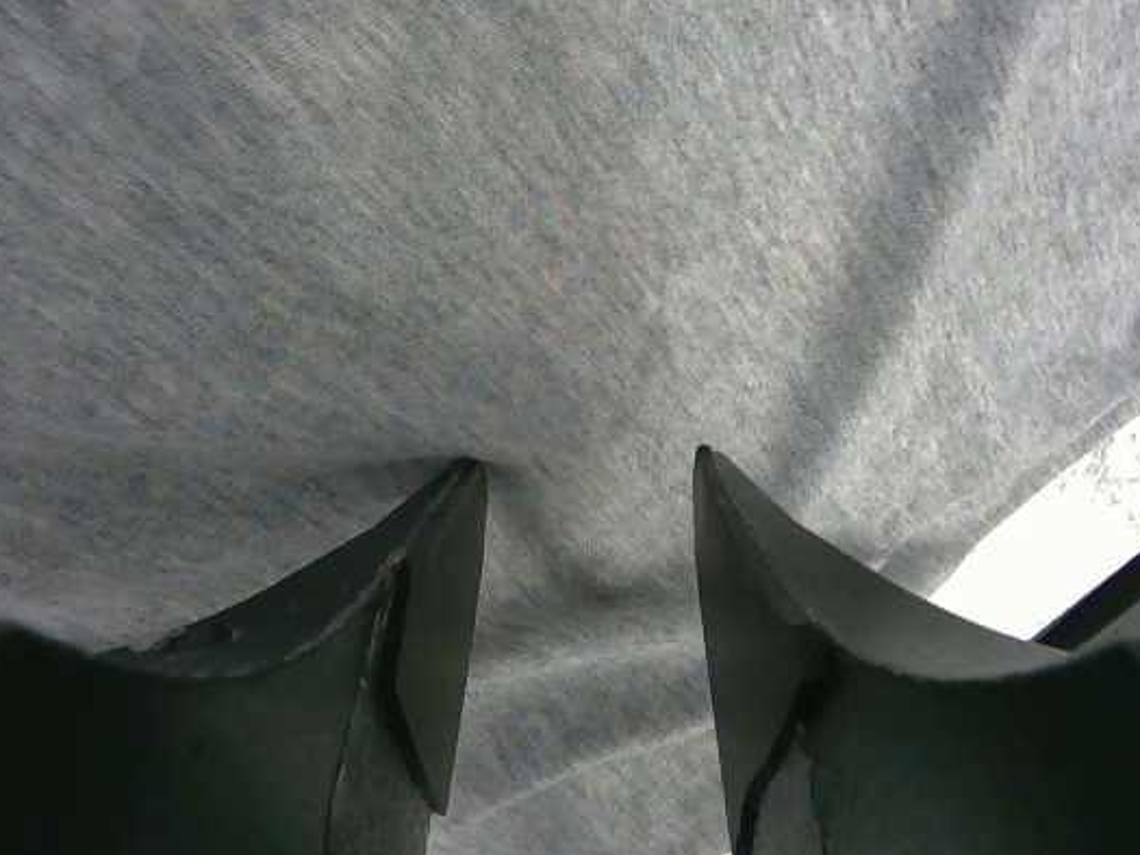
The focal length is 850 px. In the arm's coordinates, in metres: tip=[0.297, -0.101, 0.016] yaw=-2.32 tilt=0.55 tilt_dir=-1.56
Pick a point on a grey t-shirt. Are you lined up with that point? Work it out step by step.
Grey t-shirt: at (322, 170)
Spot straight below the gripper: (563, 448)
Error right in the picture ≈ -0.035 m
Error up in the picture ≈ 0.056 m
Picture right, in the arm's axes = (cos(yaw), sin(yaw)) = (cos(-2.32), sin(-2.32)) = (-0.681, -0.732)
Picture up, in the arm's axes = (-sin(yaw), cos(yaw)) = (0.732, -0.681)
Move = error right × picture right + error up × picture up = -0.035 × (-0.681, -0.732) + 0.056 × (0.732, -0.681) = (0.065, -0.013) m
Target = tip + move = (0.297, -0.101) + (0.065, -0.013) = (0.362, -0.114) m
Length of the move = √(0.065² + (-0.013)²) = 0.066 m
Lined up (within 0.02 m)? 0.066 ≥ 0.02, so no
